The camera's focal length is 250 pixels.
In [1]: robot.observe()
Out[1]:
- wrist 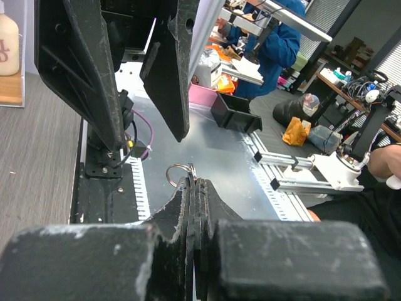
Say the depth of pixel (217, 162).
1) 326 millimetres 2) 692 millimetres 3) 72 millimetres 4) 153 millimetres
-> 2)
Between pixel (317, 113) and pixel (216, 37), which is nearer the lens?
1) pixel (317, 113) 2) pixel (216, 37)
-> 2)
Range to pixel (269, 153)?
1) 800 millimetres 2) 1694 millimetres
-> 1)
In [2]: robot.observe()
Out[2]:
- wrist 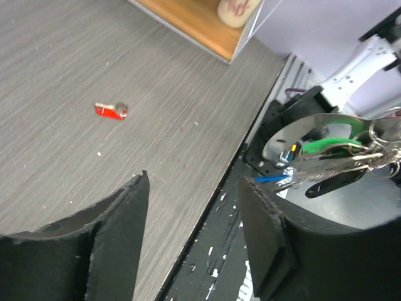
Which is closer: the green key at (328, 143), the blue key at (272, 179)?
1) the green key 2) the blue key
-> 1)
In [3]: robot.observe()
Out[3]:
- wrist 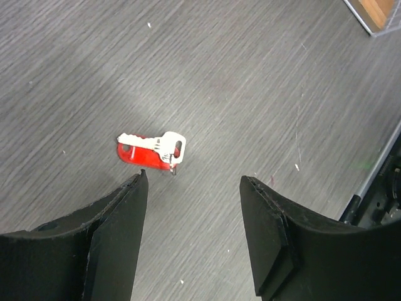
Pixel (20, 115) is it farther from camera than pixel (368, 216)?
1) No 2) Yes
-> 1)
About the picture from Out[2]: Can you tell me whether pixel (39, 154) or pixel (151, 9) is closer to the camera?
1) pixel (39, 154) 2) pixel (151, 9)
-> 1)
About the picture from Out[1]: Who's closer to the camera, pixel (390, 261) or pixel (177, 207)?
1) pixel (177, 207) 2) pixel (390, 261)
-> 1)
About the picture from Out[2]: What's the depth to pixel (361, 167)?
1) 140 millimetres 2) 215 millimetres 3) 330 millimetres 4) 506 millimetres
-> 3)
